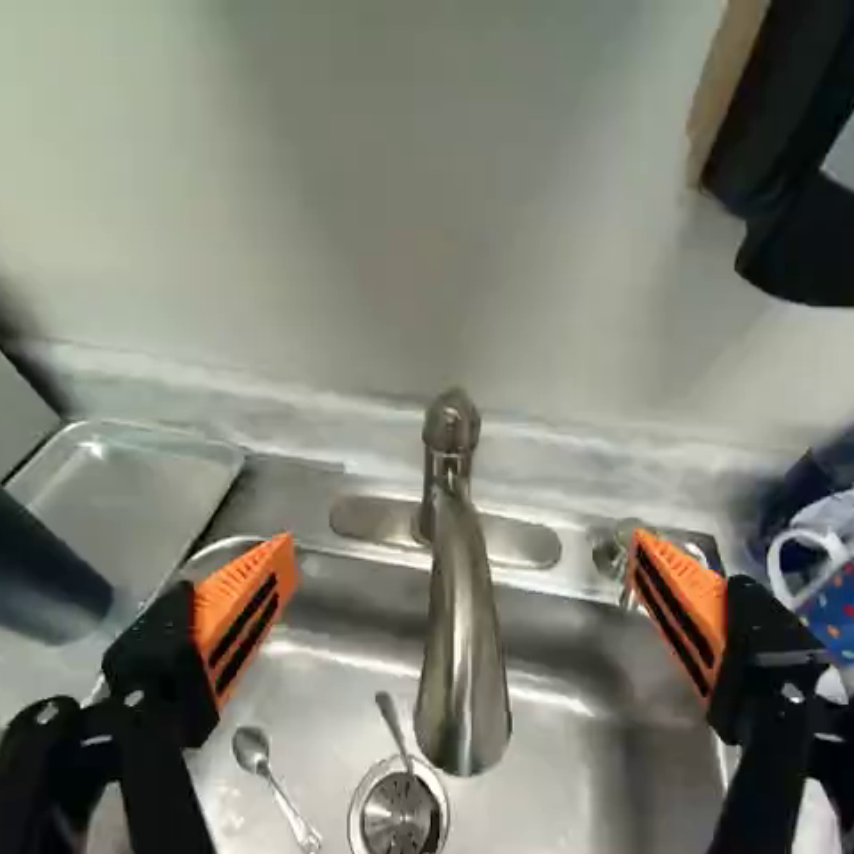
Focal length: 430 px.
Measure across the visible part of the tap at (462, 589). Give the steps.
Physical size ≈ 23.4 cm
Endpoints: (462, 390), (462, 776)
Apparent size = 776 − 390 = 386 px
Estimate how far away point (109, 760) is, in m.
0.101
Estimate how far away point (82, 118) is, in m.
0.318
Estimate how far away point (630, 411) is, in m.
0.456
